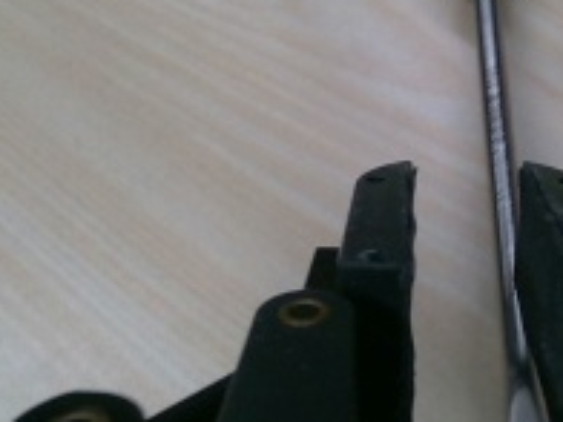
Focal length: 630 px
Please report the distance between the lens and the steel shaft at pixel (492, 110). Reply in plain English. Close to 13.9 centimetres.
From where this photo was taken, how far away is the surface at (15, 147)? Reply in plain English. 18.8 centimetres or so.
